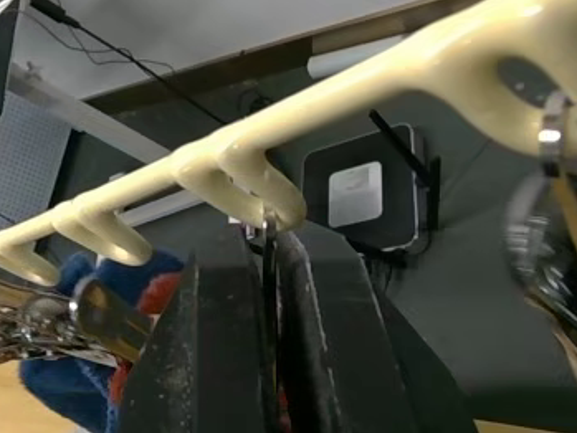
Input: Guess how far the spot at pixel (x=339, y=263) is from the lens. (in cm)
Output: I'd say 8.1 centimetres.
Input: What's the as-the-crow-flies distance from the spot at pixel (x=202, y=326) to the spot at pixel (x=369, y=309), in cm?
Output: My estimate is 1.9 centimetres.
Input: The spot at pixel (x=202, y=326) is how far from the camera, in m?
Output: 0.069 metres.
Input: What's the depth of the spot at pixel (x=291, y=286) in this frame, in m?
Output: Maybe 0.082 metres.
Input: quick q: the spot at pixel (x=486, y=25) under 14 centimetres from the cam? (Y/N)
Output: Y.
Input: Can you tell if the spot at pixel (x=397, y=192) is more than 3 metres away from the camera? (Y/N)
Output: N.
